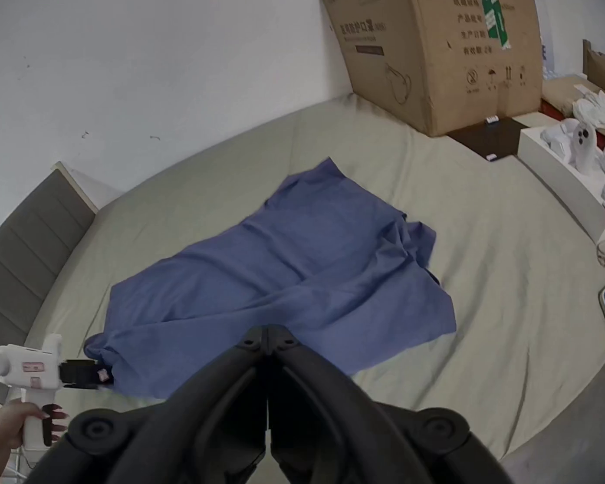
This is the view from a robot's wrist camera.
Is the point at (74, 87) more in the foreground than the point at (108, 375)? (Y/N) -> N
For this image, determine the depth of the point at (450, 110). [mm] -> 500 mm
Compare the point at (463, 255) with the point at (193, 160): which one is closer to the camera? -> the point at (463, 255)
